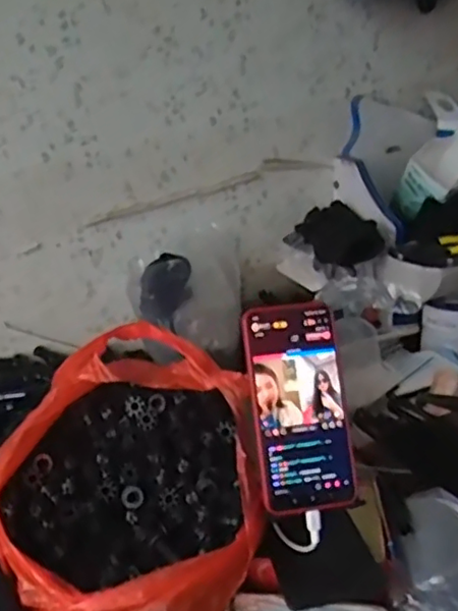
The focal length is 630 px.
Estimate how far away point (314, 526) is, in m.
0.495
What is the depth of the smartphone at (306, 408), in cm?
50.7
